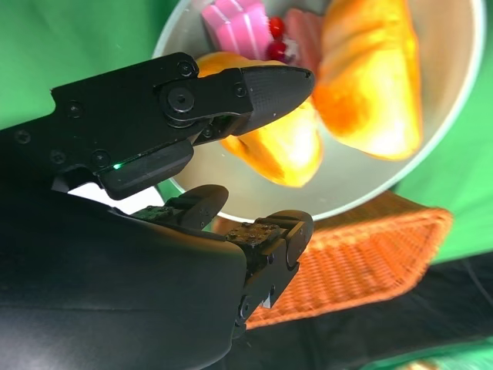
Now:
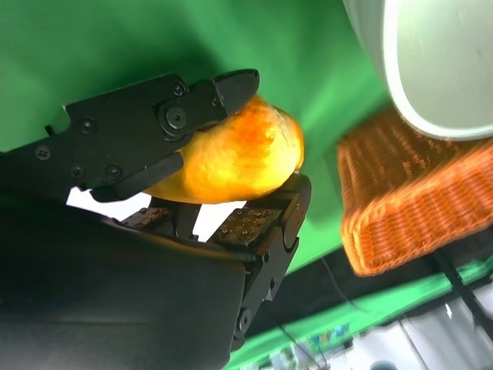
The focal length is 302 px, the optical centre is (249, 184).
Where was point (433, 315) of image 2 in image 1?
out of view
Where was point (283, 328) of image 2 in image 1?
out of view
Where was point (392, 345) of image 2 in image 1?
out of view
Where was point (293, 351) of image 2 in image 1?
out of view
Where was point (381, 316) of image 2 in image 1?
out of view
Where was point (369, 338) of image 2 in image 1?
out of view
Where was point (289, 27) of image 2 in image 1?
hidden
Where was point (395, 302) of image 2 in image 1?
out of view
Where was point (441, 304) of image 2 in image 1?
out of view
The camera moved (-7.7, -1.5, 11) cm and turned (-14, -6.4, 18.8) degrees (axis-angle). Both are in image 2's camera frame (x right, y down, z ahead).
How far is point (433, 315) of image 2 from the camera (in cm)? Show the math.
Match in image 1: out of view, so can't triangulate
Estimated depth ≈ 134.4 cm
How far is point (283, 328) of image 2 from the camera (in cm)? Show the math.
Match in image 1: out of view, so can't triangulate
Estimated depth ≈ 74.0 cm
